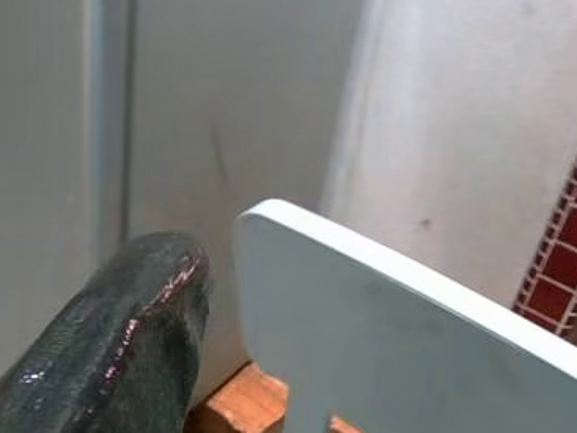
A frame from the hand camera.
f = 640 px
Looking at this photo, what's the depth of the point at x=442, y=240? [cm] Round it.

80 centimeters

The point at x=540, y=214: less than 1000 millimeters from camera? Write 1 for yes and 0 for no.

1

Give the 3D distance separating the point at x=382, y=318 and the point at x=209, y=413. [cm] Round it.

46 centimeters

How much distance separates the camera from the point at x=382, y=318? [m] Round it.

0.45 meters

